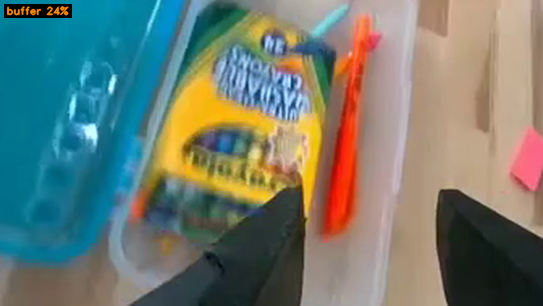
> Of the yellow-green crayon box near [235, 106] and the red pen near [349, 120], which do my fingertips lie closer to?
The yellow-green crayon box
